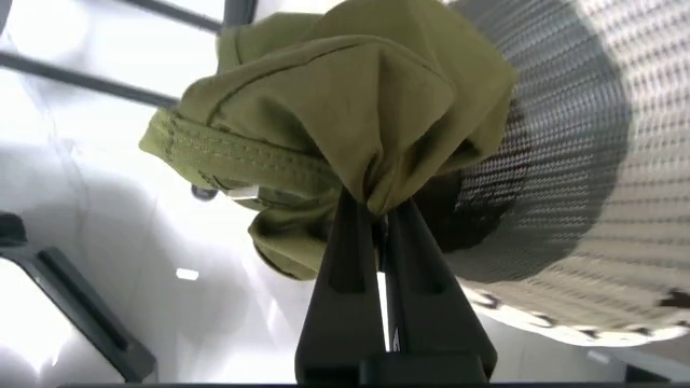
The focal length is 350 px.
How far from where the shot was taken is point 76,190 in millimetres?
501

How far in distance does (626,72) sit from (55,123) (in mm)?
798

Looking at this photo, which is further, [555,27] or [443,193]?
[443,193]

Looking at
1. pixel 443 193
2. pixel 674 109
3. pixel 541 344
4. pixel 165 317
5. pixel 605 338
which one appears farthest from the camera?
pixel 541 344

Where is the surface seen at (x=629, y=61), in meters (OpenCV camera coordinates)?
(0.377, -0.174, 0.447)

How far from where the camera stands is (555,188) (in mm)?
523

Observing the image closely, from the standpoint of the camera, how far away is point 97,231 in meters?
0.51

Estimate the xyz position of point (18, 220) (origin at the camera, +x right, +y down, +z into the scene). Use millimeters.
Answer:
(-446, 36, 474)

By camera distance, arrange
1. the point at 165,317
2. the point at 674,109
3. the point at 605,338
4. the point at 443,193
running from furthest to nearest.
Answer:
the point at 443,193
the point at 165,317
the point at 674,109
the point at 605,338

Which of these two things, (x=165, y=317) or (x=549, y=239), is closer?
(x=549, y=239)

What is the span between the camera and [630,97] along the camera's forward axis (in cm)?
47.4

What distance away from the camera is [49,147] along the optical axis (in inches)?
19.31

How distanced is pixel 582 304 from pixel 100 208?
0.61 m

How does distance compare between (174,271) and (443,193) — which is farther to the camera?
(443,193)

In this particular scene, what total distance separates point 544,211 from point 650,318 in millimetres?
270

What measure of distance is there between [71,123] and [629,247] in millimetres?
723

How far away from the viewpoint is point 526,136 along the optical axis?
0.61m

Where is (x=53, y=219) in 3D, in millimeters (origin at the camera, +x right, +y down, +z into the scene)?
(-413, 36, 492)

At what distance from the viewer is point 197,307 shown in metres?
0.56

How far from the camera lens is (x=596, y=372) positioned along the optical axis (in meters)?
0.89

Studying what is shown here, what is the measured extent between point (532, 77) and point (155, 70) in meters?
0.58

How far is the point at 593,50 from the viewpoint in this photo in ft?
1.49

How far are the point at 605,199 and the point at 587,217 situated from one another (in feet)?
0.11
